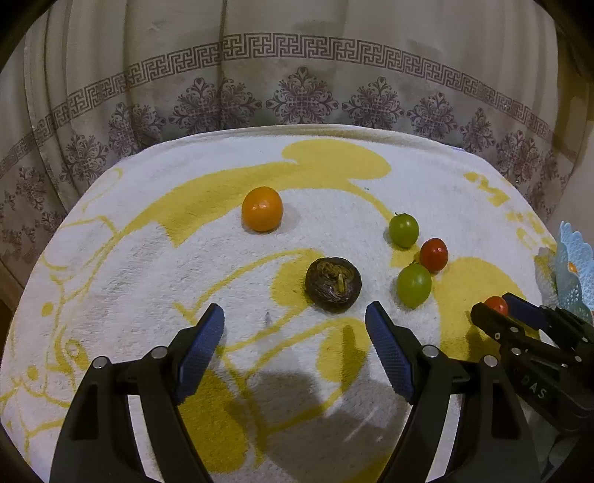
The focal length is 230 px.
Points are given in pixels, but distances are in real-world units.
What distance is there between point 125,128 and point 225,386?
1.720 feet

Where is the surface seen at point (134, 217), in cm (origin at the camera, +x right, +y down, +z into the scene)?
(-17.3, -3.0, 20.3)

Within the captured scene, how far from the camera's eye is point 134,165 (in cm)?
28.8

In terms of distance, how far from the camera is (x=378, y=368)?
12.4cm

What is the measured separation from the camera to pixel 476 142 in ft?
1.401

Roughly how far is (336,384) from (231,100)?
0.451 metres

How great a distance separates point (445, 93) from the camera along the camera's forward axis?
344 mm

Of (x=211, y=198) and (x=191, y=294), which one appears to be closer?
(x=191, y=294)

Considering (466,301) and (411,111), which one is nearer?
(466,301)

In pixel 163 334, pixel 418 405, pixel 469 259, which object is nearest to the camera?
pixel 418 405

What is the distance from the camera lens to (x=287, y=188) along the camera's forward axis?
243 mm

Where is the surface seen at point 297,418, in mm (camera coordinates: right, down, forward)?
(2, 100, 103)

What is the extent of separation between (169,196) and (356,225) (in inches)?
7.95

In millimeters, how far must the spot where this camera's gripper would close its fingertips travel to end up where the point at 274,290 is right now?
36

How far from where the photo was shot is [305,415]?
105 millimetres

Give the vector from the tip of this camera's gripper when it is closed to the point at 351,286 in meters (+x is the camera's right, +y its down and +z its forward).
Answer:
(0.038, -0.008, 0.014)

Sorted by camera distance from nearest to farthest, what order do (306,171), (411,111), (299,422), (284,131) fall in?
1. (299,422)
2. (306,171)
3. (284,131)
4. (411,111)

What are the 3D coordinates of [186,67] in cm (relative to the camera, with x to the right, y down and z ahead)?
(-20.3, -33.3, 29.6)

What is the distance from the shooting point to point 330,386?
117 mm

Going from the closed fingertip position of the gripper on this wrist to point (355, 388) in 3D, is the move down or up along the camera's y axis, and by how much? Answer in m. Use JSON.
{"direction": "down", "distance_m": 0.053}

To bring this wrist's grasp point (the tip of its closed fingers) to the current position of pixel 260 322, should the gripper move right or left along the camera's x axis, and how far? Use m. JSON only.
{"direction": "left", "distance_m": 0.023}

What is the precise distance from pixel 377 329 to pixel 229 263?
12.3cm

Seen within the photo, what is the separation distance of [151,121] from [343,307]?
0.494 m

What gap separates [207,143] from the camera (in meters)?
0.327

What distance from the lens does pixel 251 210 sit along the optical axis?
0.189 meters

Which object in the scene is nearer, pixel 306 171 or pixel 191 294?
pixel 191 294

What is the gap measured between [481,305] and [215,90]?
0.507m
